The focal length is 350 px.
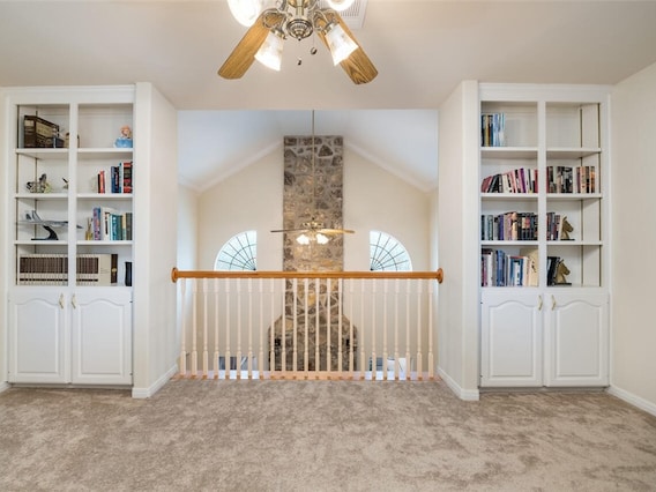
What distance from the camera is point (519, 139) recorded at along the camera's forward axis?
9.71 ft

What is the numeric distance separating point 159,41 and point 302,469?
252 cm

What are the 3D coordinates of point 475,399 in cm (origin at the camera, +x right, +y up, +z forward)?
(108, -113, 263)

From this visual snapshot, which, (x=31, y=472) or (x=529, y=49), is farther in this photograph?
(x=529, y=49)

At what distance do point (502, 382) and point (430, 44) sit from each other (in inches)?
95.4

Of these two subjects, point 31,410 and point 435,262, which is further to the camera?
point 435,262

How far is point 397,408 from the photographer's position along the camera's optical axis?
2471mm

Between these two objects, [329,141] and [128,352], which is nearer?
[128,352]

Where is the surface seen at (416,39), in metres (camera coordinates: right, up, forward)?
(0.52, 1.21, 2.09)

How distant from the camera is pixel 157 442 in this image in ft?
6.42

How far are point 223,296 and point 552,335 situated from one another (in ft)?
16.2

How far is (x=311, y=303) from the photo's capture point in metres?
6.14

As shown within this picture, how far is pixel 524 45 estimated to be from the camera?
2198mm

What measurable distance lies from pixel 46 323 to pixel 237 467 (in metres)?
1.97

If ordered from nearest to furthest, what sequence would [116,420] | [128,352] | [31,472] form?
[31,472]
[116,420]
[128,352]

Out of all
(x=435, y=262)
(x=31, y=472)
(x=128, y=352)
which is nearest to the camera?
(x=31, y=472)

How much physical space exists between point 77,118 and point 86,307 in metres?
1.52

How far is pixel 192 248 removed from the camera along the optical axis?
648cm

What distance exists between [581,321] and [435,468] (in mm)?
1767

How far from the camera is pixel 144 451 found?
1.88 metres

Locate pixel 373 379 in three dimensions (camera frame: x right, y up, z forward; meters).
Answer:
(0.38, -1.12, 2.98)

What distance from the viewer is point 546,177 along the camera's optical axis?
2.81 m

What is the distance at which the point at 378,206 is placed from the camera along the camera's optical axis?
22.3ft
